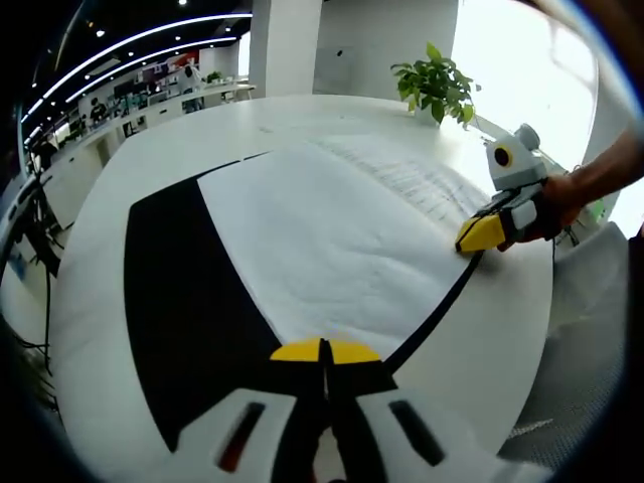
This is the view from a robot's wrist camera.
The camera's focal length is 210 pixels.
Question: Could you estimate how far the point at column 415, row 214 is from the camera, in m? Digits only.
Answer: 0.211

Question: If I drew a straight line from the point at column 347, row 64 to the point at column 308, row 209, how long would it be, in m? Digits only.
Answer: 3.315

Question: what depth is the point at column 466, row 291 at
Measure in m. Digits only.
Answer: 0.157

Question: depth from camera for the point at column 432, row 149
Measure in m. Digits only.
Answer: 0.431

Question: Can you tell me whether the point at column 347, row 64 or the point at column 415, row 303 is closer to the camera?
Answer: point at column 415, row 303

